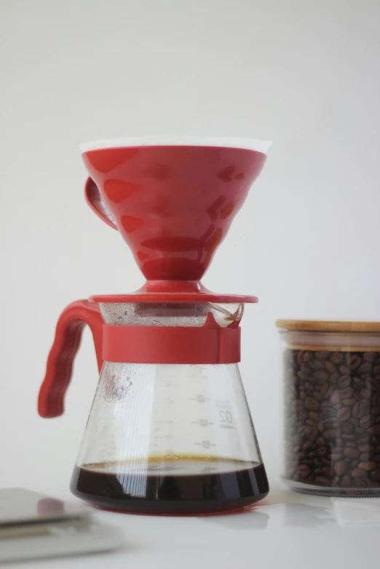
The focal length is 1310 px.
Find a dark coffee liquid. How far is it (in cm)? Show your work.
Pixel: (172, 485)
Opposite edges: (70, 487), (267, 484)
Apparent size = sqrt((267 - 70)^2 + (487 - 484)^2) = 197 px
Real size ≈ 11.7 cm
Distance = focal length * real size / apparent size = 1310 * 11.7 / 197 = 77.8 cm
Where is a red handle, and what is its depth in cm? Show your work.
Pixel: (68, 354)
Opposite edges: (43, 416), (88, 301)
Apparent size = sqrt((88 - 43)^2 + (416 - 301)^2) = 123 px
Real size ≈ 8.1 cm
Distance = focal length * real size / apparent size = 1310 * 8.1 / 123 = 86.3 cm
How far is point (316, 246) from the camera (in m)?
1.126
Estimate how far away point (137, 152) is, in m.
0.785
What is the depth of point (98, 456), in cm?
80.9
